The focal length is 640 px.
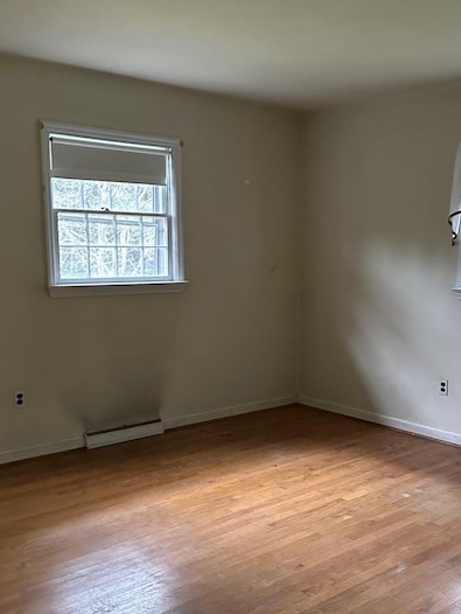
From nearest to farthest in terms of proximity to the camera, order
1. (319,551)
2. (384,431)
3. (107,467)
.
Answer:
(319,551)
(107,467)
(384,431)

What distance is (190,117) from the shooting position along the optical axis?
5014 millimetres

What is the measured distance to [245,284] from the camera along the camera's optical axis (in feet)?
17.9

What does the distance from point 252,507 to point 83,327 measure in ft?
6.03

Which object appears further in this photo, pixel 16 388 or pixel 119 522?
pixel 16 388

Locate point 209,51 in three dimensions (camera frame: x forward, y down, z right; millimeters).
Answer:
(3885, -1502, -121)

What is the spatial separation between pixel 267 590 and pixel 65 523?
1.24m

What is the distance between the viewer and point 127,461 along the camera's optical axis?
4311mm

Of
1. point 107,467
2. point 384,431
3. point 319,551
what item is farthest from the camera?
point 384,431

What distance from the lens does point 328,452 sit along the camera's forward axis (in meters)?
4.51

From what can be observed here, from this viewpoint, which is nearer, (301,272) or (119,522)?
(119,522)

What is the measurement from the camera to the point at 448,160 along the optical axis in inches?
182

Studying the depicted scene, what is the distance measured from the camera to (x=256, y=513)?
347 centimetres

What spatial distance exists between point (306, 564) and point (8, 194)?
2.93 metres

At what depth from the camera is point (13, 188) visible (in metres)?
4.23

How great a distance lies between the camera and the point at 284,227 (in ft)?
18.7

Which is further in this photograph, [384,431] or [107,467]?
[384,431]

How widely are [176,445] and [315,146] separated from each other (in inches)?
111

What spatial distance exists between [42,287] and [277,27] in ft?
7.33

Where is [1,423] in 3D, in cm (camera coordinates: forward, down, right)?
(427, 78, -152)

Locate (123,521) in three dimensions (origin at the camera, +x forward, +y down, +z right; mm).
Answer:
(3373, 1144, -572)

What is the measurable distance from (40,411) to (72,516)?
1160 millimetres

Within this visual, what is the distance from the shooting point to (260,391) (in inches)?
224
